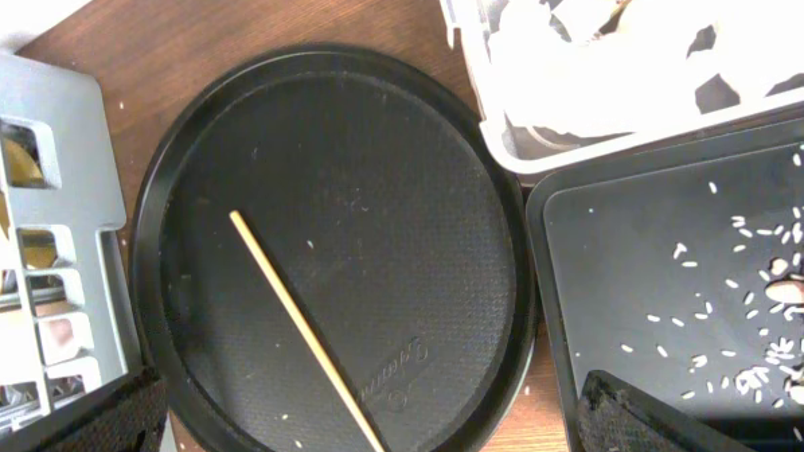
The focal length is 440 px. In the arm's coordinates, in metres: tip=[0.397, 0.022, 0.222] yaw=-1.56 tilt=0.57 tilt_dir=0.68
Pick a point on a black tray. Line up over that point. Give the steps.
Black tray: at (617, 207)
Where the gripper would land: (489, 284)
Gap right in the image ≈ 0.079 m
Gap up in the image ≈ 0.052 m
Image right, in the arm's axes = (cos(yaw), sin(yaw)) = (cos(-1.56), sin(-1.56)) = (0.011, -1.000)
Image up, in the arm's axes = (-sin(yaw), cos(yaw)) = (1.000, 0.011)
Move = gap right × image right + gap up × image up = 0.079 × (0.011, -1.000) + 0.052 × (1.000, 0.011) = (0.053, -0.078) m
Target = tip + move = (0.397, 0.022) + (0.053, -0.078) = (0.450, -0.056) m
Length of the move = √(0.053² + (-0.078)²) = 0.094 m
Lined up before moving (within 0.02 m)? 0.094 ≥ 0.02, so no
